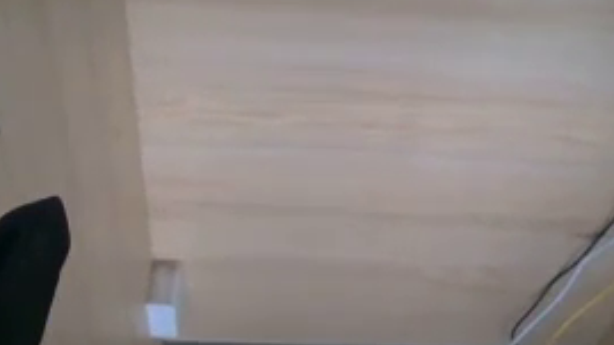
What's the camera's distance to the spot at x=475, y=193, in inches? 39 in
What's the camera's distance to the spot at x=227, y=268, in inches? 43 in
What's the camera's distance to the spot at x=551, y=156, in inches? 38 in
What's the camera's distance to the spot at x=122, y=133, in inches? 32 in
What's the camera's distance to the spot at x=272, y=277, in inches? 43 in
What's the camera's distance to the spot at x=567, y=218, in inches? 41 in
